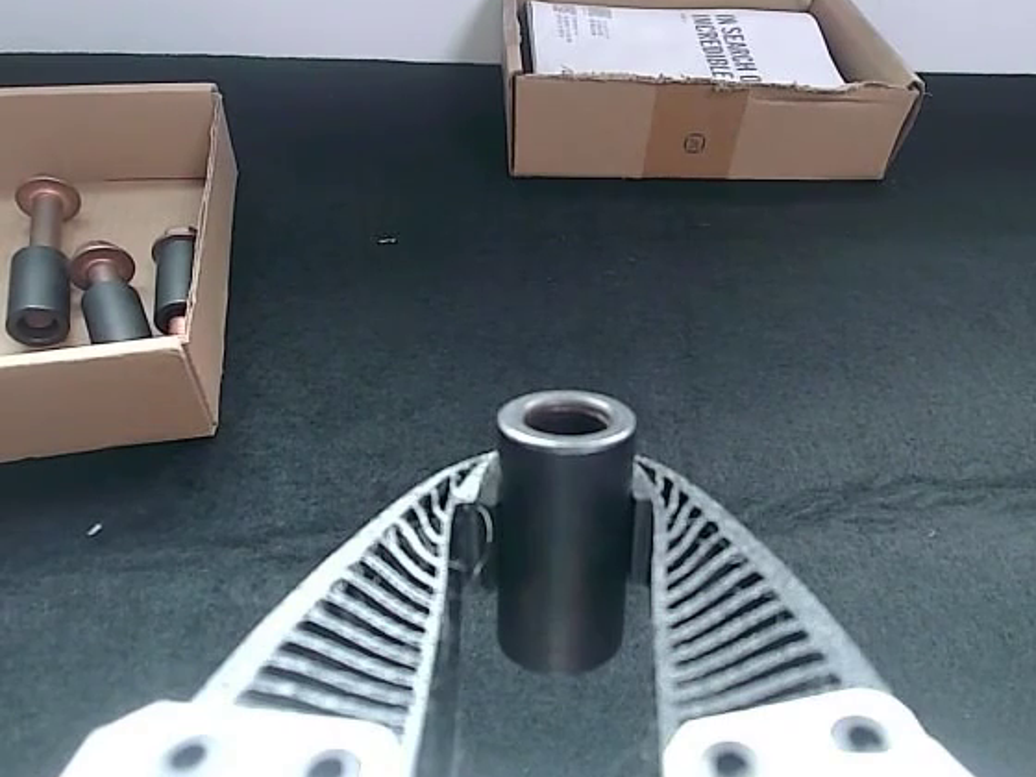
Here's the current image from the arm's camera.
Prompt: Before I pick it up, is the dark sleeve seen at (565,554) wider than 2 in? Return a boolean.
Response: False

